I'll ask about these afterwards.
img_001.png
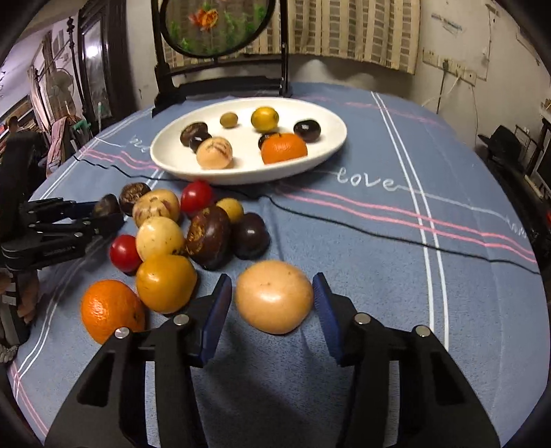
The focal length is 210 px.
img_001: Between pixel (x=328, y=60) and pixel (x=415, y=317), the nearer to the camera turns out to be pixel (x=415, y=317).
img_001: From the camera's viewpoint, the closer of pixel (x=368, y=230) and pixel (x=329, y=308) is pixel (x=329, y=308).
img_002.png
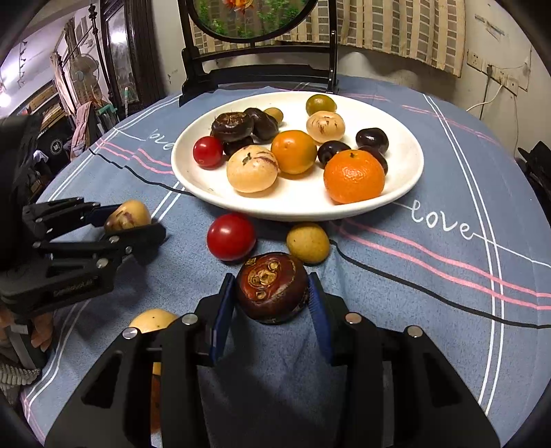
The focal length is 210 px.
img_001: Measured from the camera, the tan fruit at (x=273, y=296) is 4 inches away.
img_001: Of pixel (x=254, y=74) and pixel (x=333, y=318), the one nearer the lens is pixel (x=333, y=318).
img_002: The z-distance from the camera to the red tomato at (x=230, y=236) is 5 inches.
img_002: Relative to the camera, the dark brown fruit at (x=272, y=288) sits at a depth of 4 inches.
